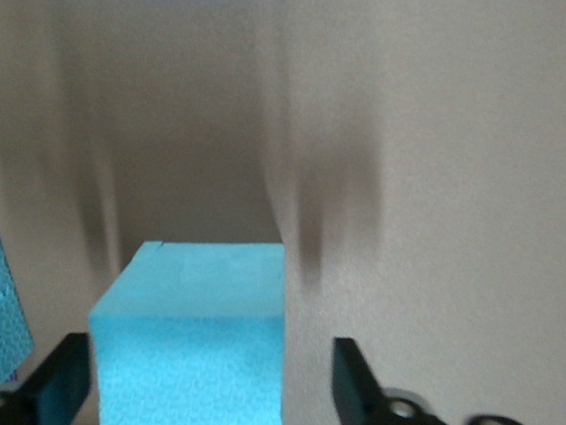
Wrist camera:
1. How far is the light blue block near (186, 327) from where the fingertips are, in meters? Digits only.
0.051
